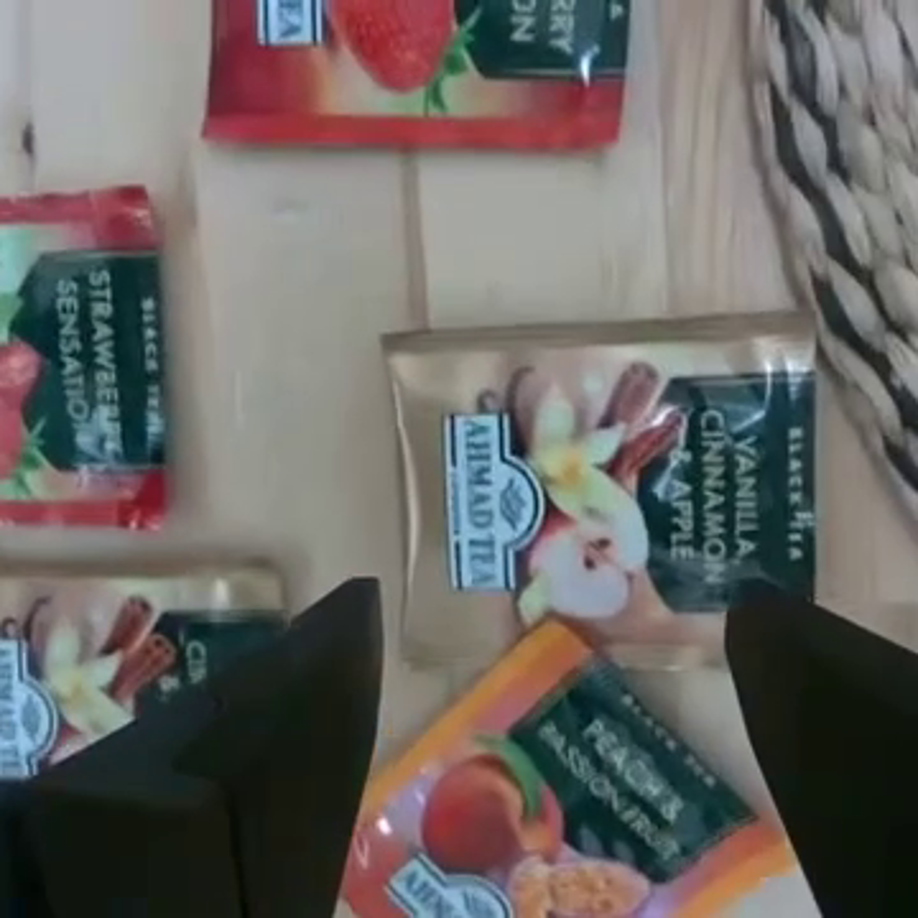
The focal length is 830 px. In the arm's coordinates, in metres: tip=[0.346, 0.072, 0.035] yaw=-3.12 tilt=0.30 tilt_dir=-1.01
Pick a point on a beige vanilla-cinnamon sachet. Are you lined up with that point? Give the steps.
Beige vanilla-cinnamon sachet: at (603, 485)
Spot straight below the gripper: (571, 537)
Gap right in the picture ≈ 0.006 m
Gap up in the picture ≈ 0.010 m
Picture right, in the arm's axes = (cos(yaw), sin(yaw)) = (cos(-3.12), sin(-3.12)) = (-1.000, -0.022)
Picture up, in the arm's axes = (-sin(yaw), cos(yaw)) = (0.022, -1.000)
Move = gap right · picture right + gap up · picture up = 0.006 · (-1.000, -0.022) + 0.010 · (0.022, -1.000) = (-0.006, -0.010) m
New position = tip + move = (0.346, 0.072) + (-0.006, -0.010) = (0.340, 0.062) m
Distance to move = √((-0.006)² + (-0.010)²) = 0.012 m
Lined up (within 0.02 m)? 0.012 < 0.02, so yes
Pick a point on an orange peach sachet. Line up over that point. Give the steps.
Orange peach sachet: at (536, 796)
Spot straight below the gripper: (571, 537)
Gap right in the picture ≈ -0.005 m
Gap up in the picture ≈ -0.052 m
Picture right, in the arm's axes = (cos(yaw), sin(yaw)) = (cos(-3.12), sin(-3.12)) = (-1.000, -0.022)
Picture up, in the arm's axes = (-sin(yaw), cos(yaw)) = (0.022, -1.000)
Move = gap right · picture right + gap up · picture up = -0.005 · (-1.000, -0.022) + (-0.052) · (0.022, -1.000) = (0.004, 0.052) m
New position = tip + move = (0.346, 0.072) + (0.004, 0.052) = (0.350, 0.124) m
Distance to move = √(0.004² + 0.052²) = 0.052 m
Lined up to begin with (within 0.02 m)? 0.052 ≥ 0.02, so no
